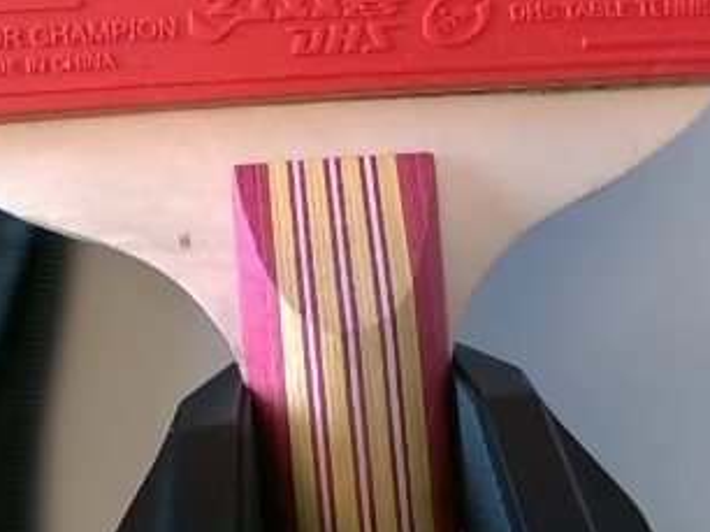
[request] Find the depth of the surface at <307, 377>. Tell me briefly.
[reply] The camera sees the surface at <307, 377> at a depth of 11.5 centimeters.
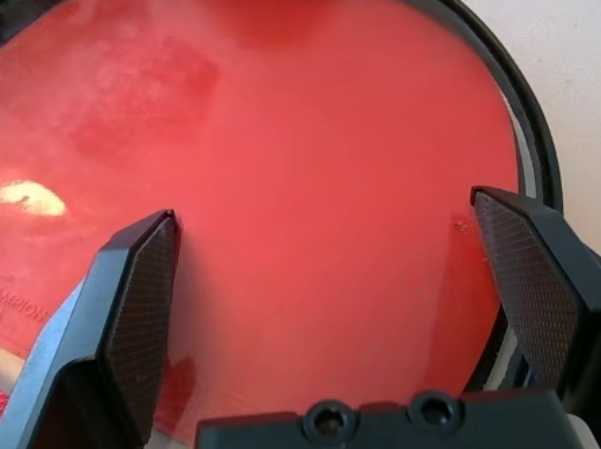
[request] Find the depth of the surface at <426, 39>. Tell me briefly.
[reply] The camera sees the surface at <426, 39> at a depth of 15.0 centimeters.
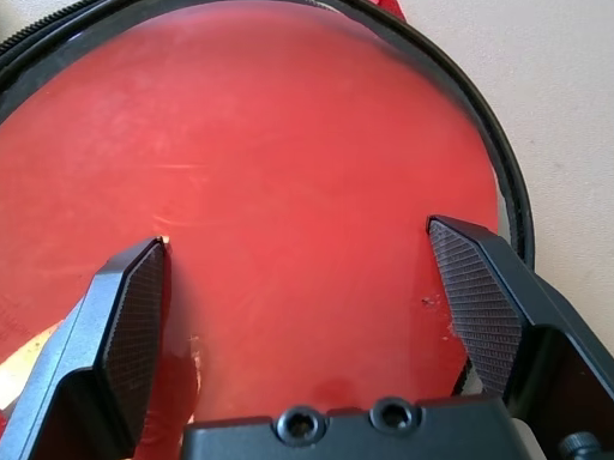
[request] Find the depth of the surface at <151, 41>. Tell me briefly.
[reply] The camera sees the surface at <151, 41> at a depth of 13.7 centimeters.
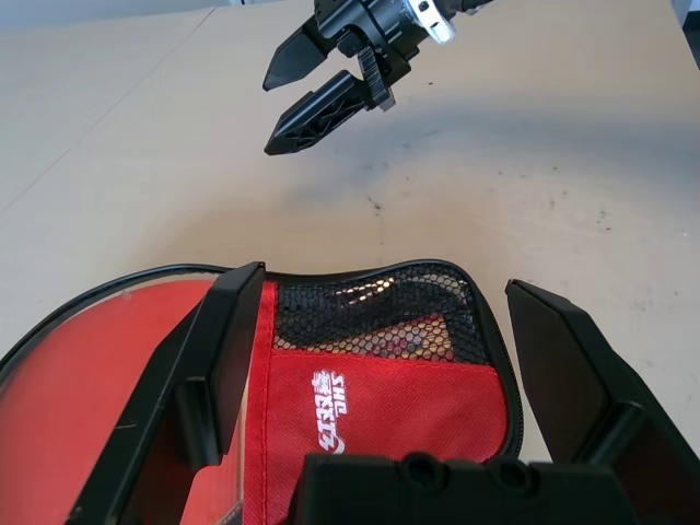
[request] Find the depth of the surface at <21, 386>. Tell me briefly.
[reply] The camera sees the surface at <21, 386> at a depth of 25.2 centimeters.
